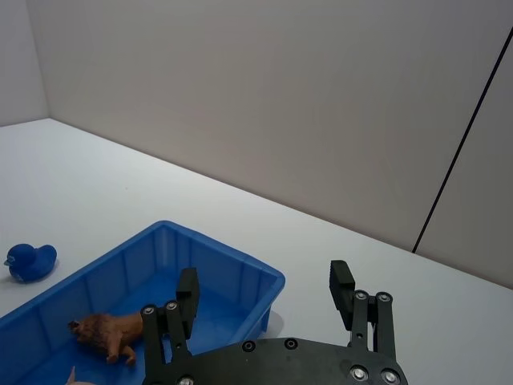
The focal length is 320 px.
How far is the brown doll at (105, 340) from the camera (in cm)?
31.3
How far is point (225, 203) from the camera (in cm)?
58.8
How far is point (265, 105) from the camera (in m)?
0.553
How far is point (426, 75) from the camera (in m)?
0.419
